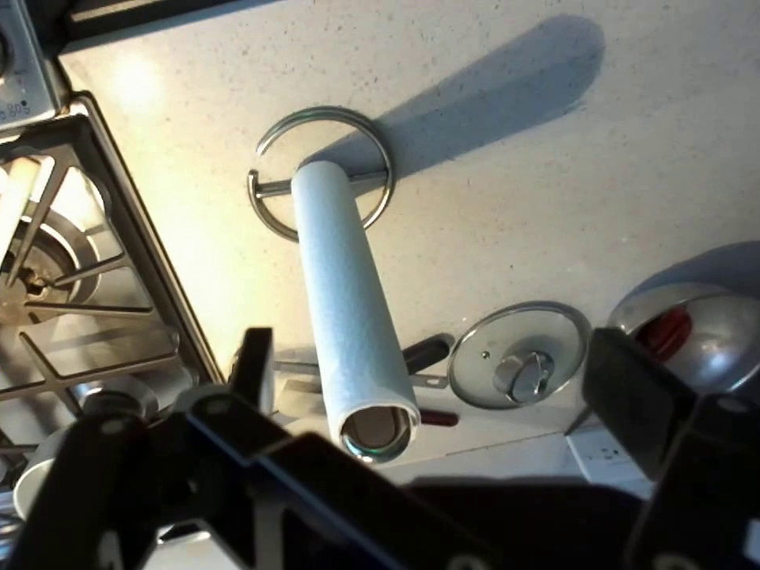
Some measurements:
width of the roll @ [371, 408] (cm): 4.8
